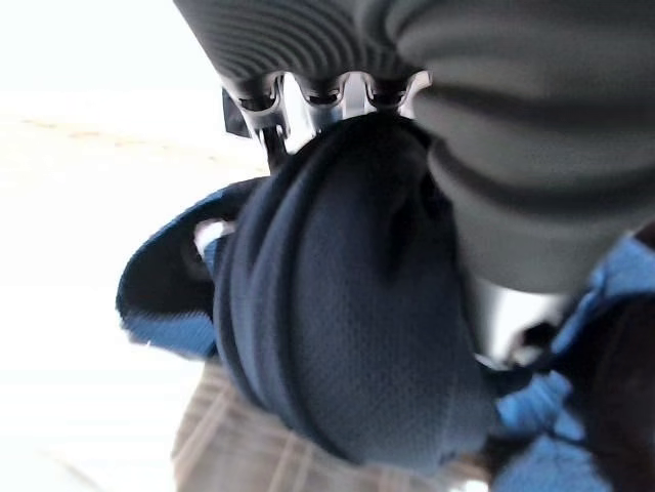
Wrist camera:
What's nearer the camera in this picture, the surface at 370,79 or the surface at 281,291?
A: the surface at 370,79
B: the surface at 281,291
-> B
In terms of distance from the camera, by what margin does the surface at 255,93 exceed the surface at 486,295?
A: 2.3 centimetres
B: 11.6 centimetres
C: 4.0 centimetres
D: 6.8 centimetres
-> C
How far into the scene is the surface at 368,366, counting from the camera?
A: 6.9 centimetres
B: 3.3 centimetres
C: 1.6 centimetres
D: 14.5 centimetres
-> A
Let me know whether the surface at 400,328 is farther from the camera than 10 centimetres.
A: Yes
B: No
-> B
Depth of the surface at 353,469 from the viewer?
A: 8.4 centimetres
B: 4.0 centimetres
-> A
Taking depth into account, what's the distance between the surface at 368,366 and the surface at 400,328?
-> 1.1 centimetres
